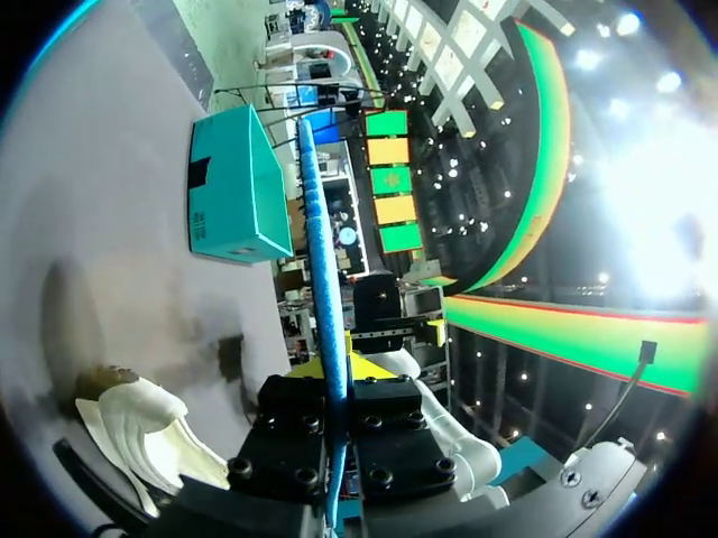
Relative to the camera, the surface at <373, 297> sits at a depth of 32.8 cm.
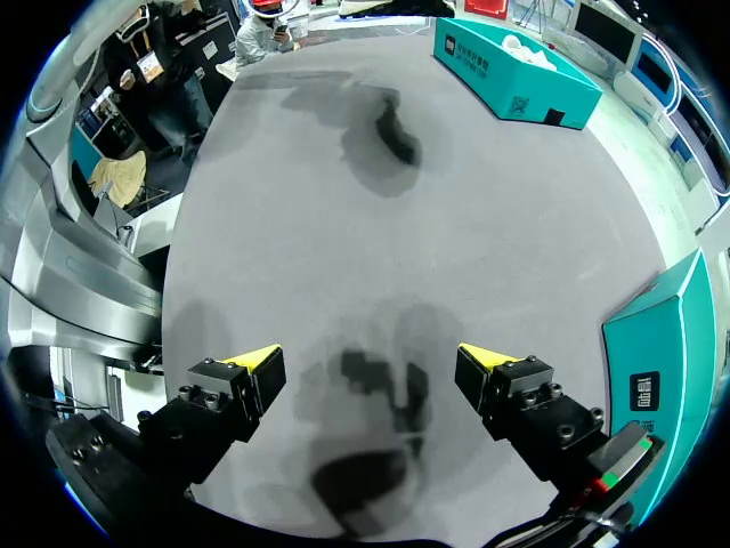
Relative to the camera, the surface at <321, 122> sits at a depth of 37.5 cm.
